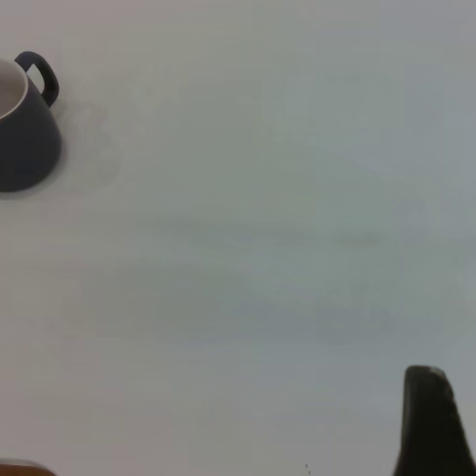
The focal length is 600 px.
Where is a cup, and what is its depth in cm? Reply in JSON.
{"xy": [29, 129], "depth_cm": 49.1}
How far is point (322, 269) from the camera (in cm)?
50.4
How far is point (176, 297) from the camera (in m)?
0.490
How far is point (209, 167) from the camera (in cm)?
55.1
